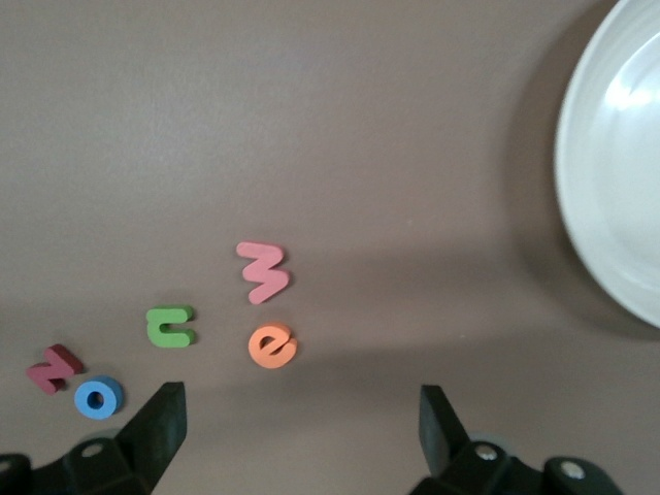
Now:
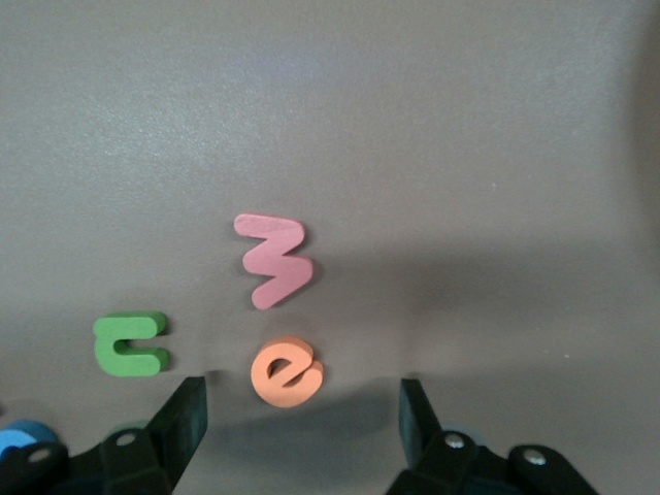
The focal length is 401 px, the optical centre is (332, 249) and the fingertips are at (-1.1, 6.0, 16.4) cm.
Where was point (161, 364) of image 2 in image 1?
[190, 339]
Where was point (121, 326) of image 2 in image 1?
[163, 314]
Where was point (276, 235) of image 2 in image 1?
[264, 256]
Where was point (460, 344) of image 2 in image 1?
[388, 327]
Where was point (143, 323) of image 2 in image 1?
[178, 313]
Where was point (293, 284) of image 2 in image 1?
[276, 287]
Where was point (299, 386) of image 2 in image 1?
[280, 354]
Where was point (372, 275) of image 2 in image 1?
[329, 281]
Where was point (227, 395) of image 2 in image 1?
[234, 359]
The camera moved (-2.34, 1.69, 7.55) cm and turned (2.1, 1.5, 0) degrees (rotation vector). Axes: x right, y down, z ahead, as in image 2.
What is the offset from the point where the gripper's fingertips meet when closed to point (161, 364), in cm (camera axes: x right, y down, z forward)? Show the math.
In image 1: (190, 339)
Lens distortion: small
Corrected for the turn = (190, 339) rotated by (-2.1, -1.5, 0) degrees = (177, 356)
Disparity in x = 177 - 161 = 16 px
Pixels from centre = 177 - 332 = -155 px
Depth = (focal length · move right - pixels from centre · move ahead) / disparity = (401 · (-2.34) - (-155) · 7.55) / 16 = (-938.34 - (-1170.25)) / 16 = 231.91 / 16 = 14.5 cm
Right of the camera = (x - centre x) · depth / focal length = (161 - 332) · 14.5 / 401 = -6.2 cm
Down from the camera = (y - centre y) · depth / focal length = (364 - 249) · 14.5 / 401 = 4.2 cm
Offset = (right, down, depth) - fingertips = (-6.2, 4.2, 14.5) - (-1.1, 6.0, 16.4) = (-5.1, -1.8, -1.9) cm
Would the fingertips close on that exact spot? no
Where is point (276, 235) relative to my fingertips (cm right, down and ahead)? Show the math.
In image 1: (264, 256)
Lens distortion: small
Corrected for the turn = (264, 256) rotated by (-2.1, -1.5, 0) degrees = (253, 271)
Disparity in y = 271 - 235 = 36 px
Pixels from centre = 271 - 249 = 22 px
Depth = (focal length · move down - pixels from centre · move ahead) / disparity = (401 · 1.69 - 22 · 7.55) / 36 = (677.69 - 166.1) / 36 = 511.59 / 36 = 14.2 cm
Right of the camera = (x - centre x) · depth / focal length = (276 - 332) · 14.2 / 401 = -2.0 cm
Down from the camera = (y - centre y) · depth / focal length = (235 - 249) · 14.2 / 401 = -0.5 cm
Offset = (right, down, depth) - fingertips = (-2.0, -0.5, 14.2) - (-1.1, 6.0, 16.4) = (-0.9, -6.5, -2.2) cm
Would the fingertips close on that exact spot? no
